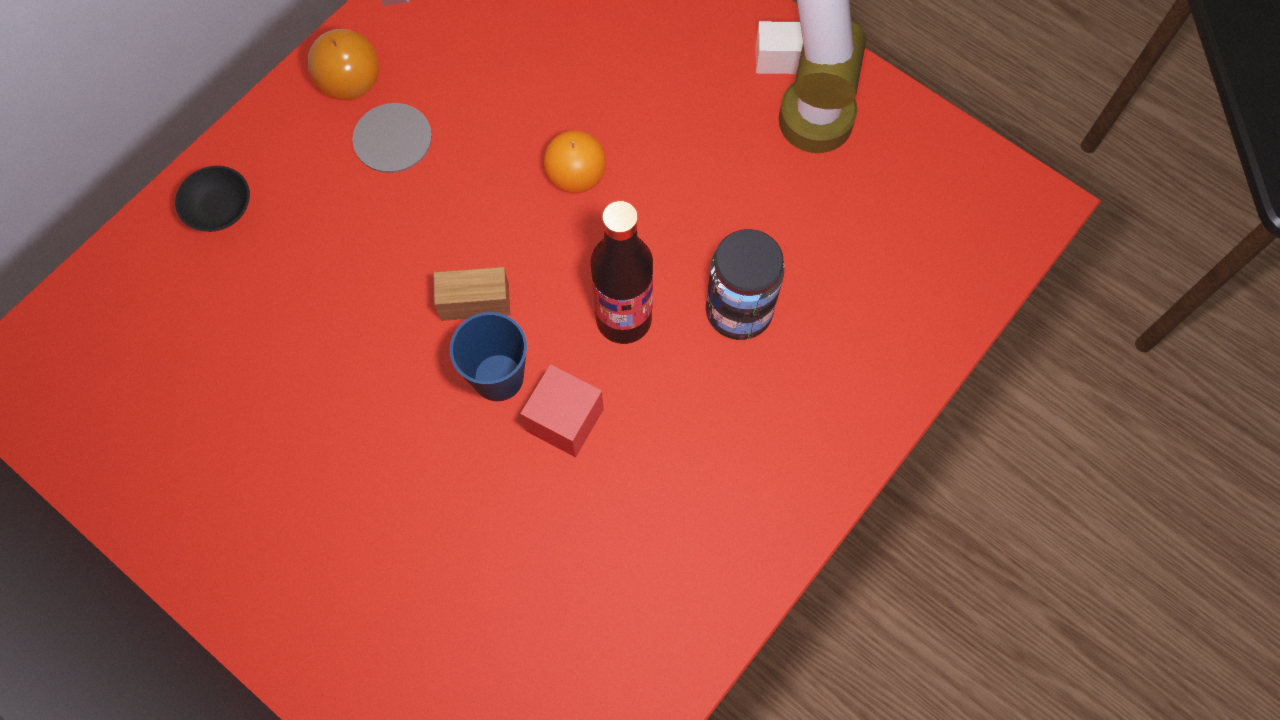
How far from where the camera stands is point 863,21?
7.153 ft

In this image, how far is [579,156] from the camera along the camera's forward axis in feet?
4.104

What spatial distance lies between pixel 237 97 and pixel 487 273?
0.804m

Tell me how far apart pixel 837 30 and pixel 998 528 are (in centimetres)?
98.2

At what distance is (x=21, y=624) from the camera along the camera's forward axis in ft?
2.311

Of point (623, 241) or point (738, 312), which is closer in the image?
point (623, 241)

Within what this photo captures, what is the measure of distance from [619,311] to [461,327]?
156mm

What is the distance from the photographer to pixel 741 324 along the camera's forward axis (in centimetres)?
119.6

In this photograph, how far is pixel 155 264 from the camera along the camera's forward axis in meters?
1.275

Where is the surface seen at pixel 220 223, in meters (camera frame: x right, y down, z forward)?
(-0.459, -0.149, 1.287)

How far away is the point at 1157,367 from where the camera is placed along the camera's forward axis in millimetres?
1938

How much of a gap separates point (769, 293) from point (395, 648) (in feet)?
1.632

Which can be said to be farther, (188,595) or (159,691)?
(188,595)

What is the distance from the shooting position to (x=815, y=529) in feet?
3.841

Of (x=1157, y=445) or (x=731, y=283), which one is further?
(x=1157, y=445)

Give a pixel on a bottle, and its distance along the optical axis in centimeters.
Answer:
(622, 277), 109.8 centimeters

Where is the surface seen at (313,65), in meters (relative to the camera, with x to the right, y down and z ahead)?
(-0.359, -0.324, 1.294)

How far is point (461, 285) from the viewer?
121.5 cm

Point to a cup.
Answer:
(490, 354)
